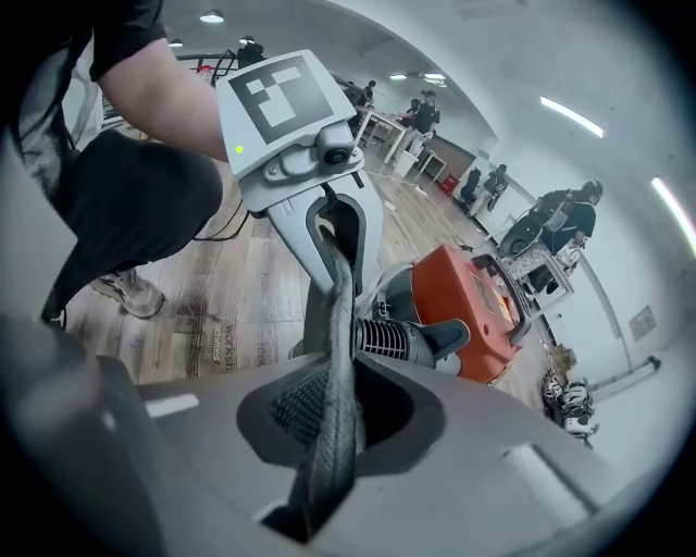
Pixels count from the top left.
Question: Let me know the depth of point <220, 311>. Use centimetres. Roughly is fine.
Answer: 41 centimetres from the camera.

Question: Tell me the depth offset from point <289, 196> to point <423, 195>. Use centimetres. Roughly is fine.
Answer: Point <423, 195> sits 220 centimetres further back.

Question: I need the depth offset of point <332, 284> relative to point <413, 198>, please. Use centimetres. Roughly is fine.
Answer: That's about -178 centimetres.

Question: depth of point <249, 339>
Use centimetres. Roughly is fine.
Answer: That's 41 centimetres.

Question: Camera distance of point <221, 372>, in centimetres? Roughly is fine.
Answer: Depth: 33 centimetres.

